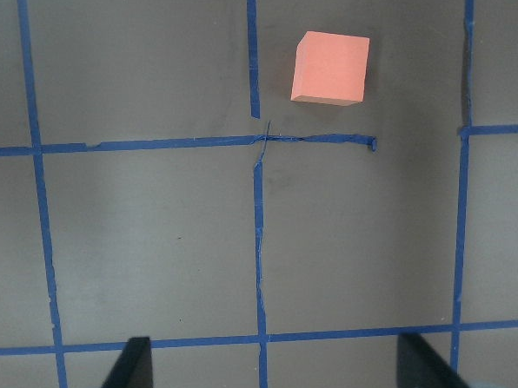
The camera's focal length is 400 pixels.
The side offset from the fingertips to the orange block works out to 2.8 inches right.
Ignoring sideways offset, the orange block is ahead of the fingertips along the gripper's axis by 9.4 inches.
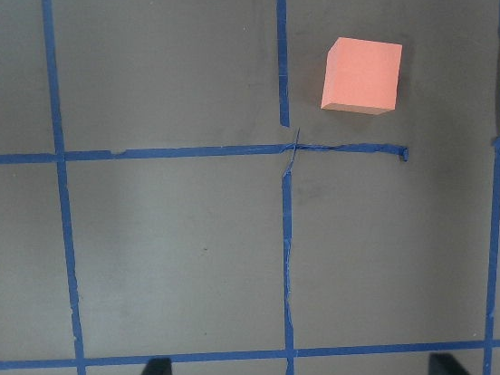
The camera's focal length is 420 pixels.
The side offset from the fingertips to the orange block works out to 2.9 inches right.
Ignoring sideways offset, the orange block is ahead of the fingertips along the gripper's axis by 9.8 inches.
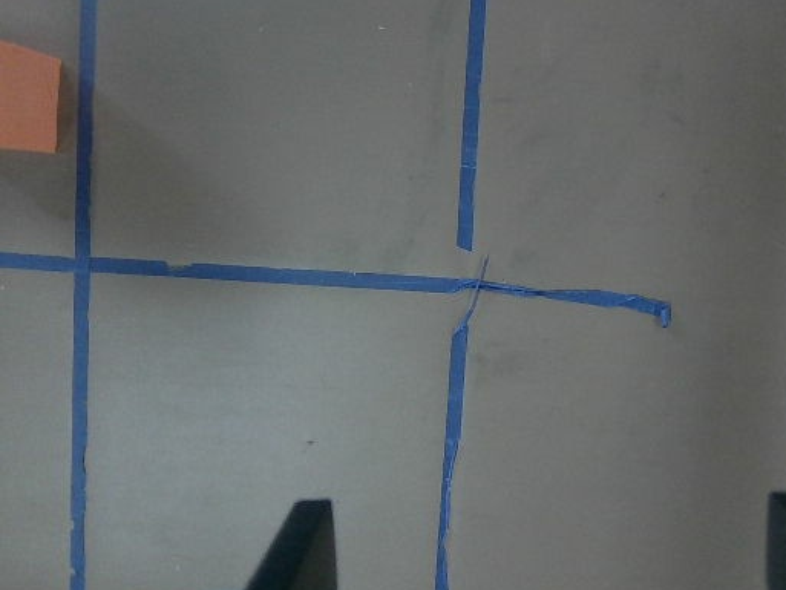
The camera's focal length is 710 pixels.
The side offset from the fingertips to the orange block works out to 11.2 inches left.
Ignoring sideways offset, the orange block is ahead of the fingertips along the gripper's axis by 10.4 inches.
